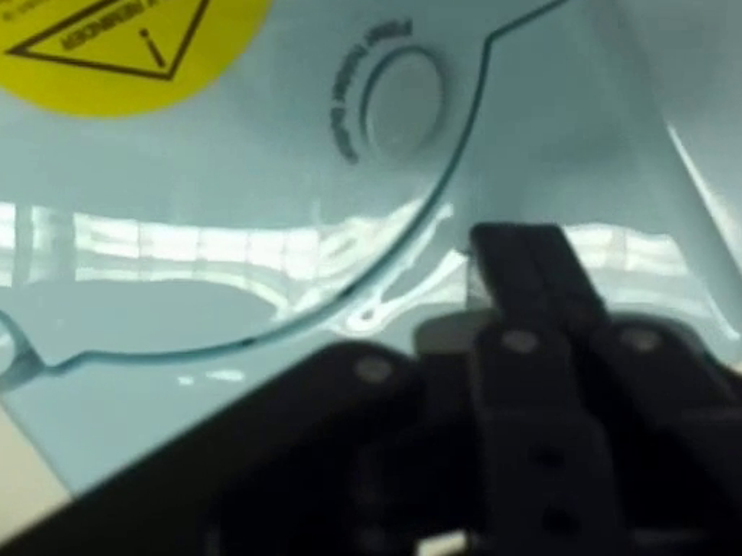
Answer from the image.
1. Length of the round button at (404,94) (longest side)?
2.0 centimeters
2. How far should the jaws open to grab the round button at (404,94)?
1.4 centimeters
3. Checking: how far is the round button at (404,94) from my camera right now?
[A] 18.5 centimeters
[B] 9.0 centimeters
A
